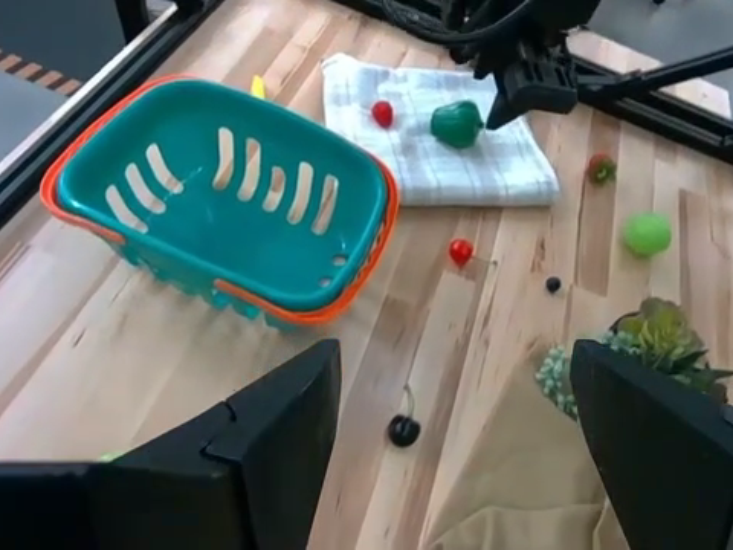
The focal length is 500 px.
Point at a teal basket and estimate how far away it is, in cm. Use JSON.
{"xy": [240, 196], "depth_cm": 47.8}
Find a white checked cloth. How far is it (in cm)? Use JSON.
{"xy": [495, 174], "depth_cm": 54.5}
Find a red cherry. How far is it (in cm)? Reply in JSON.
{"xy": [382, 113], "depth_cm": 54.5}
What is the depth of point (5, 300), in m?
0.38
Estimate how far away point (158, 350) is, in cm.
39.3
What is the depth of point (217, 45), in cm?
58.2
